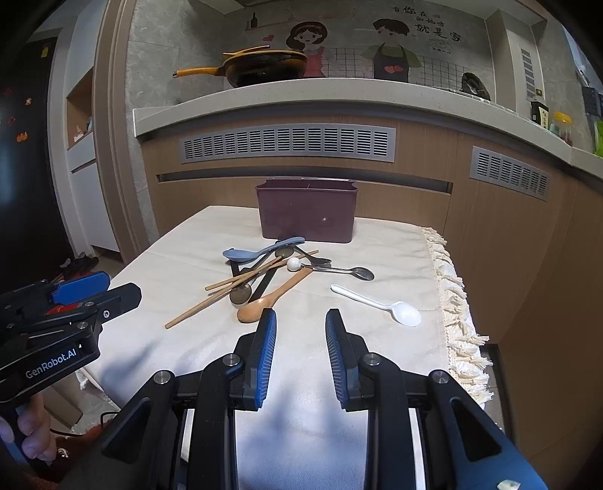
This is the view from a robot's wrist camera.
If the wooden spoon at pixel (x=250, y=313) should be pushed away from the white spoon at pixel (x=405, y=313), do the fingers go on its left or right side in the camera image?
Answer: Right
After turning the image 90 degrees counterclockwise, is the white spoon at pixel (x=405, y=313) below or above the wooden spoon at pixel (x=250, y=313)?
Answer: Above
